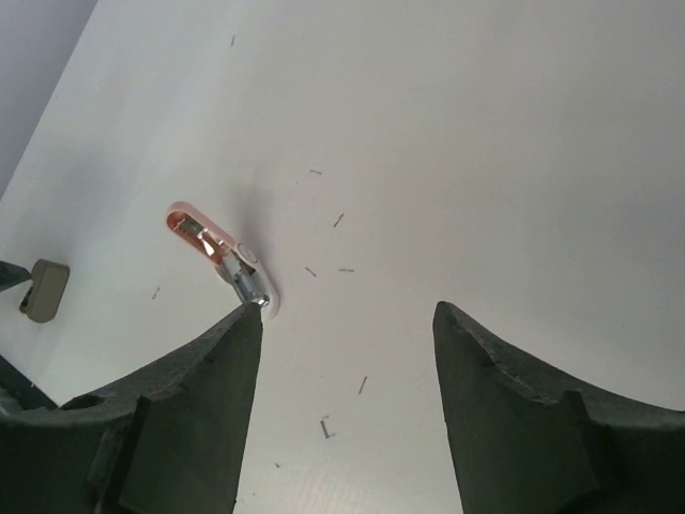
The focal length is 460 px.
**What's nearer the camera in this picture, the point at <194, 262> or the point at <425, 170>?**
Looks like the point at <425, 170>.

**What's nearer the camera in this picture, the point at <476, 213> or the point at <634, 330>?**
Looks like the point at <634, 330>.

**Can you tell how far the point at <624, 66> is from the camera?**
The point at <624, 66> sits about 0.27 m away.

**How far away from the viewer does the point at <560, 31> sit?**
0.30 m from the camera.

